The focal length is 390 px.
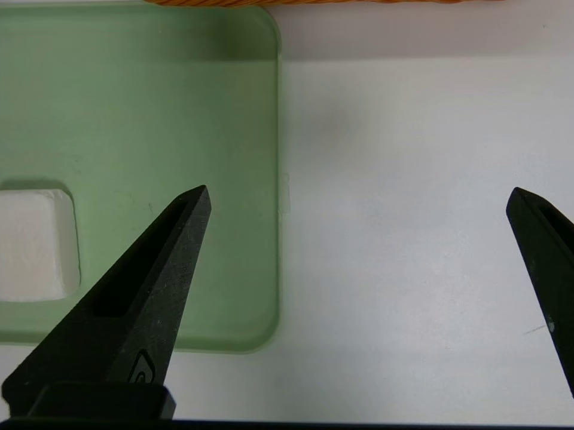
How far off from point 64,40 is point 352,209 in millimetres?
265

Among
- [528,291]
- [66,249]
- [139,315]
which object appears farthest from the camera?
[66,249]

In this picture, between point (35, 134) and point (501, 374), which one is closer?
point (501, 374)

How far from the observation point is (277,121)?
30.2 centimetres

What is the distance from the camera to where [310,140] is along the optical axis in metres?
0.30

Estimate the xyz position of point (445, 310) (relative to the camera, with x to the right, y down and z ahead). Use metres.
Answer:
(0.125, 0.075, 0.293)

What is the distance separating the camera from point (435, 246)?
0.29 metres

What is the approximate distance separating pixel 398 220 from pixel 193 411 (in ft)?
0.77

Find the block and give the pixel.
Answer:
[28, 244]

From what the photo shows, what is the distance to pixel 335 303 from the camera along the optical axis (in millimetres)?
306

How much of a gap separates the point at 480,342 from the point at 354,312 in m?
0.10

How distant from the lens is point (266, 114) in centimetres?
30.4

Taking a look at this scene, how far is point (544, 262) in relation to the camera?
8.9 centimetres

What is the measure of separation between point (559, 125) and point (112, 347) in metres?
0.32

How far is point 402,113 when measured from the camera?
289 millimetres

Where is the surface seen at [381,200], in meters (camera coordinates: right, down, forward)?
(0.073, -0.011, 0.296)

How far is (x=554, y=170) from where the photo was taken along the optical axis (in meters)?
0.27
